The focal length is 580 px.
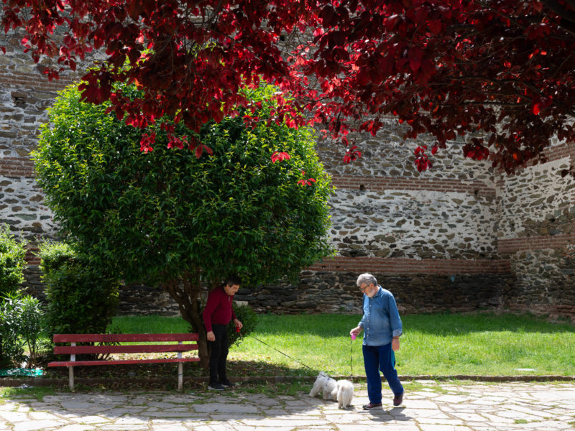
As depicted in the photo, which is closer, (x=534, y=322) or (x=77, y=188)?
(x=77, y=188)

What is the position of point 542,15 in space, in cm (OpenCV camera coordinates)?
(221, -173, 497)

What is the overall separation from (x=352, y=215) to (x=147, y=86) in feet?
39.6

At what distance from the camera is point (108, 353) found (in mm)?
7692

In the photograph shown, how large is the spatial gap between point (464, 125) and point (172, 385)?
16.2 feet

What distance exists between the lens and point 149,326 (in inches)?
474

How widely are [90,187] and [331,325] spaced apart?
23.3 ft

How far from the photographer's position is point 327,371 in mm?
8341

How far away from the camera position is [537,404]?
6.65m

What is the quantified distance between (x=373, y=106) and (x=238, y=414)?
3470mm

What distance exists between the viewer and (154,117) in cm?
502

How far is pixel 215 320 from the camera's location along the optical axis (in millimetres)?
7627

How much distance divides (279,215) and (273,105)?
162 cm

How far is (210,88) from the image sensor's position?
16.3ft

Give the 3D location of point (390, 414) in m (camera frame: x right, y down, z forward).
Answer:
(1.11, 2.14, 6.20)

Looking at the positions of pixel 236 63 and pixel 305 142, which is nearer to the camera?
pixel 236 63

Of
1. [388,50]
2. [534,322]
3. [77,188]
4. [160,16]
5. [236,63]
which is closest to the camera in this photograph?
[388,50]

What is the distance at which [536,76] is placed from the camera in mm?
5722

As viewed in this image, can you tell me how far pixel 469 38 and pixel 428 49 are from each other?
2548 millimetres

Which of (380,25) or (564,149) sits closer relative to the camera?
(380,25)

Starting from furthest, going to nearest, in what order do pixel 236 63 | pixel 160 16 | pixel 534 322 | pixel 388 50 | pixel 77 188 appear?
pixel 534 322 > pixel 77 188 > pixel 236 63 > pixel 160 16 > pixel 388 50

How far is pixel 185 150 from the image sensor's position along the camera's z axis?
771 cm

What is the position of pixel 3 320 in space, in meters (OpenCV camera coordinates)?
(-3.73, 1.38, 7.69)
